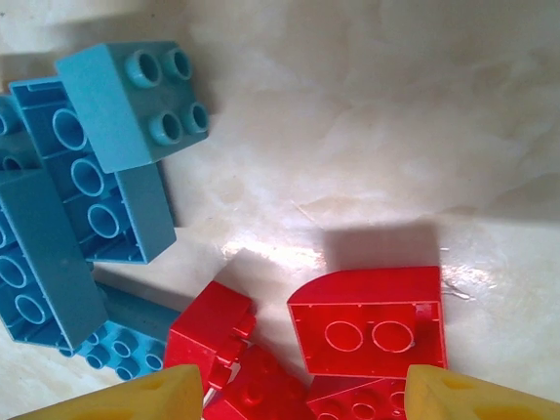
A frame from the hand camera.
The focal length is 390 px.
Q: Is the blue brick at x=140, y=111 broader than 5.4 cm?
A) No
B) Yes
A: A) No
Q: To reach the blue brick at x=140, y=111 in this image, which way should the light blue lego at x=118, y=212 go vertically?
A) down
B) up
A: B) up
Q: Which way must the blue brick at x=140, y=111 move to be centred horizontally in the photo, right or left?
A) left
B) right
A: B) right
